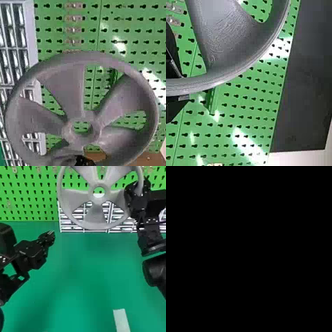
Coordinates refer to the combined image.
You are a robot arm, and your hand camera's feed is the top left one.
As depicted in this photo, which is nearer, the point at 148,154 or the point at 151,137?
the point at 151,137

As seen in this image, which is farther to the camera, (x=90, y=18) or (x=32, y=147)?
(x=32, y=147)

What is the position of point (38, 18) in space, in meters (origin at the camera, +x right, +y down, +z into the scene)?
(-0.191, -0.277, 0.697)

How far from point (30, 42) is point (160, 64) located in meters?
0.622

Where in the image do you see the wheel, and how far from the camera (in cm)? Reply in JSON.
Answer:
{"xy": [153, 116], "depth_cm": 32.3}

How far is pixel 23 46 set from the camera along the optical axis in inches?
23.51

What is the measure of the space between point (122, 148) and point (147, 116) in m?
0.095

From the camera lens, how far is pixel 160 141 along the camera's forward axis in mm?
1135

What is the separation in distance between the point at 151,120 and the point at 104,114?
3.79 inches

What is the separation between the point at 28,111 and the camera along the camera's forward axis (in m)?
0.307

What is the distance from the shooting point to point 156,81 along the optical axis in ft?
2.965

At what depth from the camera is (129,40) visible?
30.47 inches

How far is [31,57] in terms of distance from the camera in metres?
0.647

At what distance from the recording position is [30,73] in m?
0.251

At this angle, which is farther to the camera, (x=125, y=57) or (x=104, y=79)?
(x=104, y=79)

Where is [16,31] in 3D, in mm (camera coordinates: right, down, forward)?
(-238, -183, 569)

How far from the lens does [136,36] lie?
0.768 metres

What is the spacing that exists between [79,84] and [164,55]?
67.9 cm
